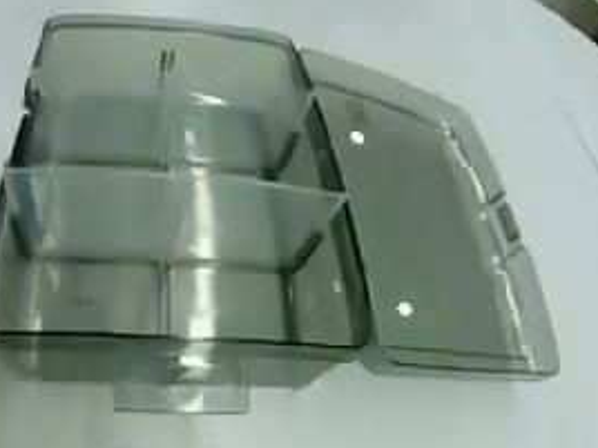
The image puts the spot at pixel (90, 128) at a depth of 21.0 cm.
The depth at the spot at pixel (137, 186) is 14.6 cm.
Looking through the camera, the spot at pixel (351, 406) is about 17.7 cm away.
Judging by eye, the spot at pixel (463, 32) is 47.4 cm from the camera.
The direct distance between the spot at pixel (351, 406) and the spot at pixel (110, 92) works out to 18.8 cm.
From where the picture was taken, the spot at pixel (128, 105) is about 22.6 cm away.
